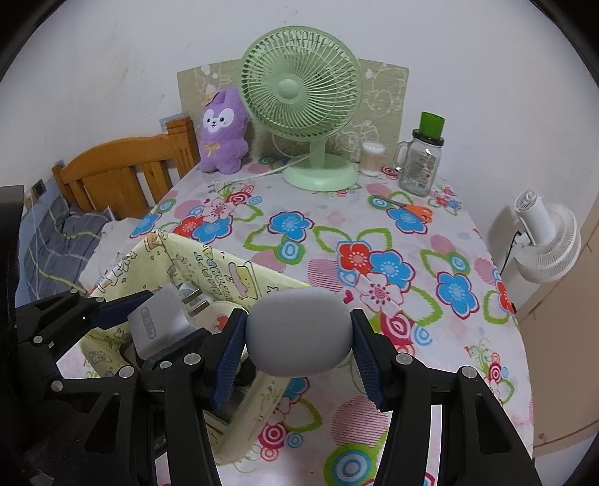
I'm about to grab the rounded pale grey earbud case. How wide is it?
2.0in
I'd like to know which is nearer the camera: the green fan or the rounded pale grey earbud case.
the rounded pale grey earbud case
